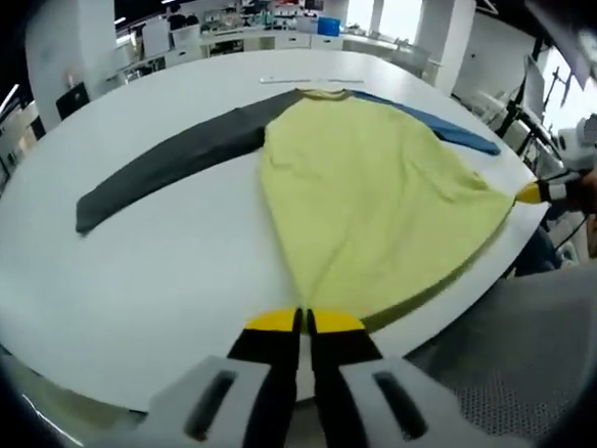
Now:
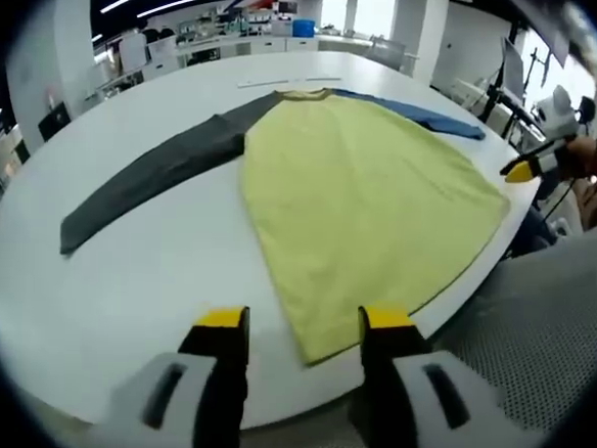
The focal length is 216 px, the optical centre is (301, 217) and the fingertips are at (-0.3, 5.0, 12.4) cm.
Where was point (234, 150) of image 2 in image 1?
[254, 143]
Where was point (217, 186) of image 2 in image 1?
[235, 177]
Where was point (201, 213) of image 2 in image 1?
[219, 202]
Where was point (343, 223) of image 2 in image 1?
[353, 224]
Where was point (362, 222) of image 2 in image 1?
[371, 222]
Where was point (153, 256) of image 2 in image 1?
[169, 241]
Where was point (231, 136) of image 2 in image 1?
[252, 129]
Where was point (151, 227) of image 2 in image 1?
[169, 212]
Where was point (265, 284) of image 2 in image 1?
[273, 277]
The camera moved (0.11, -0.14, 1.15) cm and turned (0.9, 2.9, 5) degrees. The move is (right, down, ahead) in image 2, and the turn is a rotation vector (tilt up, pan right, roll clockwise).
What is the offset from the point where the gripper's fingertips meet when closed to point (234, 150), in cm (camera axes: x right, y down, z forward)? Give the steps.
Same point in image 1: (254, 143)
Lens distortion: small
Without the rotation = (254, 143) rotated by (-0.9, -2.9, -5) degrees = (236, 151)
Shift in x = 236 - 234 = 2 px, too small to triangulate
Depth ≈ 26.7 cm
Right of the camera ≈ -8.9 cm
Down from the camera ≈ -8.9 cm
Offset = (right, down, depth) - fingertips = (-8.9, -8.9, 26.7) - (-0.3, 5.0, 12.4) = (-8.6, -13.9, 14.3) cm
Is that point where the fingertips would close? no
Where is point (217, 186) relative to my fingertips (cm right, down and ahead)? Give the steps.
Same point in image 1: (235, 177)
Lens distortion: small
Without the rotation = (235, 177) rotated by (-0.9, -2.9, -5) degrees = (220, 186)
Shift in x = 220 - 217 = 3 px, too small to triangulate
Depth ≈ 22.8 cm
Right of the camera ≈ -9.5 cm
Down from the camera ≈ -3.5 cm
Offset = (right, down, depth) - fingertips = (-9.5, -3.5, 22.8) - (-0.3, 5.0, 12.4) = (-9.2, -8.5, 10.4) cm
Is that point where the fingertips would close? no
